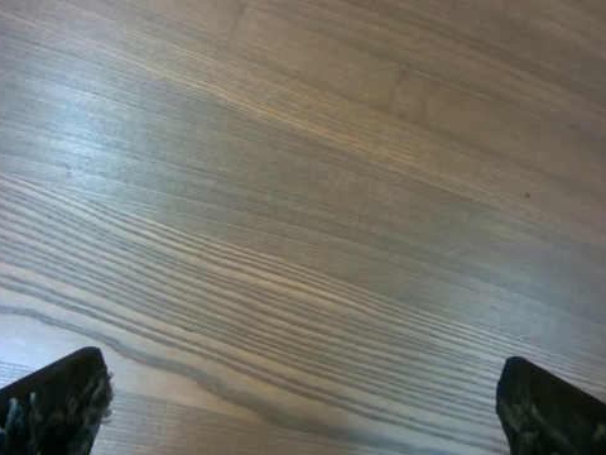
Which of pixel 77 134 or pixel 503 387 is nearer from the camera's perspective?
pixel 503 387

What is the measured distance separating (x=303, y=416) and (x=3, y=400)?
0.359 meters

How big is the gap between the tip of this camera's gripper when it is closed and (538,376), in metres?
0.049

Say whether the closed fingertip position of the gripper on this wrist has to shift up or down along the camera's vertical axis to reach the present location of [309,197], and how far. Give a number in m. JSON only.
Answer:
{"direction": "up", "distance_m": 0.062}

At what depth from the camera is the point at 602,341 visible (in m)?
0.447

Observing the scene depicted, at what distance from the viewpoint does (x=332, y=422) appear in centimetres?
39.3

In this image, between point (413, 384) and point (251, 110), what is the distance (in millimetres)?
312

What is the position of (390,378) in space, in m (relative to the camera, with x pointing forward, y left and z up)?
(0.404, -0.087, -0.150)

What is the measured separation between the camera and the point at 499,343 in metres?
0.425

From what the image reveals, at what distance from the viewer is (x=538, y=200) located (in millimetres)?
436

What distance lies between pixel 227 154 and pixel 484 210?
26.8 centimetres

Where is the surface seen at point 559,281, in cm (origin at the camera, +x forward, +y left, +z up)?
(43.9, -28.1, -5.9)

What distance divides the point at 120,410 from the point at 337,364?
7.86 inches

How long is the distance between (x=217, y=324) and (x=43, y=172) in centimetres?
20.0

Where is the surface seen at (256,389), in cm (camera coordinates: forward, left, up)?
(38.1, 4.3, -15.1)

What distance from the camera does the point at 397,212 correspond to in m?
0.408

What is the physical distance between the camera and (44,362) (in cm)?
35.1

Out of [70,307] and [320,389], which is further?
[320,389]

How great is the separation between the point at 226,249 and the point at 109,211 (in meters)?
0.107

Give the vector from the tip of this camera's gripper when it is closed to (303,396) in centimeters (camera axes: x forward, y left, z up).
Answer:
(29.4, 0.0, -12.7)

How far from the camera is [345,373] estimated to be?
396 mm

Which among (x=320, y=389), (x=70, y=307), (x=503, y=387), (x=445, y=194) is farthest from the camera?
(x=445, y=194)

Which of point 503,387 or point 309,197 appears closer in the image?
point 503,387

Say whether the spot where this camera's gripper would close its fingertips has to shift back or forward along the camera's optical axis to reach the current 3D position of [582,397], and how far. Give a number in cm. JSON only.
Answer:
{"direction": "back", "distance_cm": 2.4}

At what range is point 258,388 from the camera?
1.252ft

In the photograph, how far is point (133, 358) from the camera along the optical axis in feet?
1.192

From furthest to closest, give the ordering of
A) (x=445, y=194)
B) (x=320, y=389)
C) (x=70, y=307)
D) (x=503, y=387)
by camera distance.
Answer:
1. (x=445, y=194)
2. (x=320, y=389)
3. (x=70, y=307)
4. (x=503, y=387)
